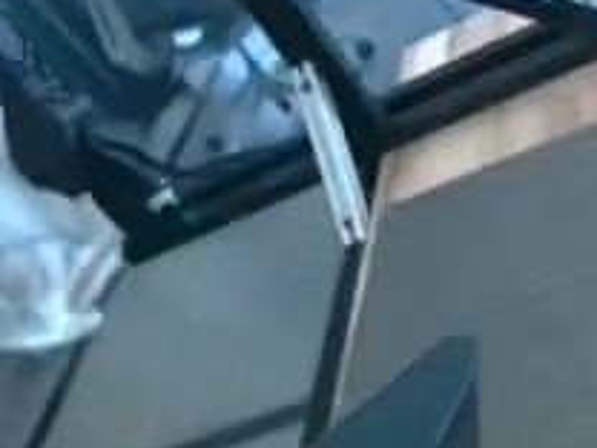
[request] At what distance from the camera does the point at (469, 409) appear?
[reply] I'd say 3.5 inches.
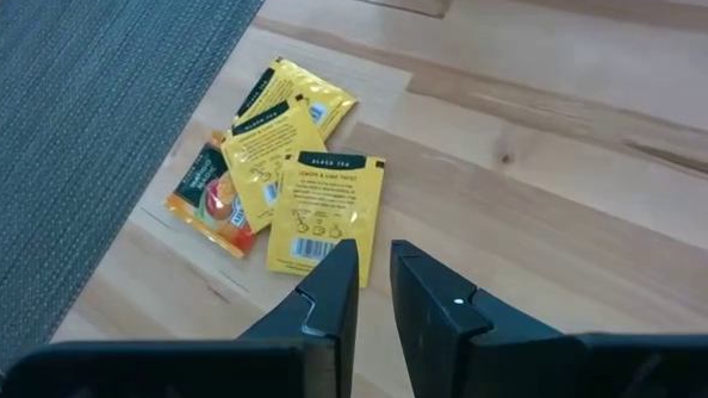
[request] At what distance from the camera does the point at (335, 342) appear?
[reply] I'd say 2.2 inches.
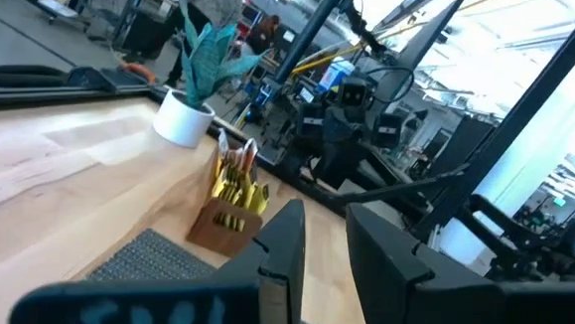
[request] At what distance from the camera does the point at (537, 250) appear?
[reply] I'd say 28.0 inches.
